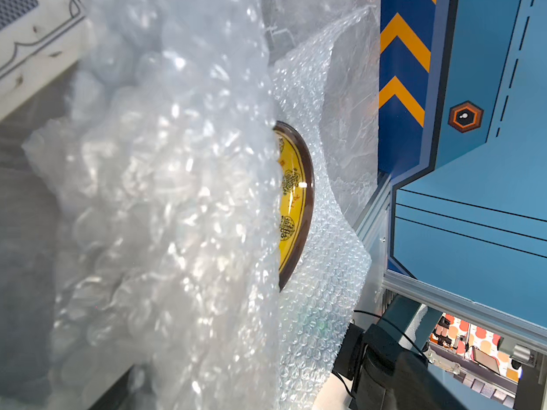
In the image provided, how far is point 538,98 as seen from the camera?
0.371 m

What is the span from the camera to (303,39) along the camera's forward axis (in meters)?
0.235

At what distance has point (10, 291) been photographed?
0.415 ft

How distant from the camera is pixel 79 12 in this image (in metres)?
0.107

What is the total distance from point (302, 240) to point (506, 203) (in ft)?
1.311

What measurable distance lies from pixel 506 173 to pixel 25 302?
57.0 centimetres

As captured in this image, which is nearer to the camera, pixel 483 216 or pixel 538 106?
pixel 538 106

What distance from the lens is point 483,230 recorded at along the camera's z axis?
52.4 centimetres

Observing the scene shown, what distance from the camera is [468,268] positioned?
1.943 feet

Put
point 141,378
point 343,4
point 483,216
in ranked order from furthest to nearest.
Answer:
point 483,216 → point 343,4 → point 141,378

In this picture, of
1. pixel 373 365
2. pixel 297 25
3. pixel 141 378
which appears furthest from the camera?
pixel 373 365

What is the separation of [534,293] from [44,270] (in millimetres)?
727

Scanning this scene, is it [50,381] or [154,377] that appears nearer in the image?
[154,377]

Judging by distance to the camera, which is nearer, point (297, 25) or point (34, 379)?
point (34, 379)

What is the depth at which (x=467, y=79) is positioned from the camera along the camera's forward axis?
403mm

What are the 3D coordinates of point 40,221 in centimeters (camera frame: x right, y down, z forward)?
(-10.0, 0.7, 12.8)

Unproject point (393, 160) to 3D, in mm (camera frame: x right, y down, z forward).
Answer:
(224, -78, 546)

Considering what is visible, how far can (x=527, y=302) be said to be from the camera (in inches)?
22.13

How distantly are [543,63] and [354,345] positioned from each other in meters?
0.396

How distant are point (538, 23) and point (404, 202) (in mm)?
323

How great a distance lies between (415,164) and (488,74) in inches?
6.68

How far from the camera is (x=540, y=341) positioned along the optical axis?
1.876 feet

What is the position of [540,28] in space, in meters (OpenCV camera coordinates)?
(0.308, -0.190, 0.333)
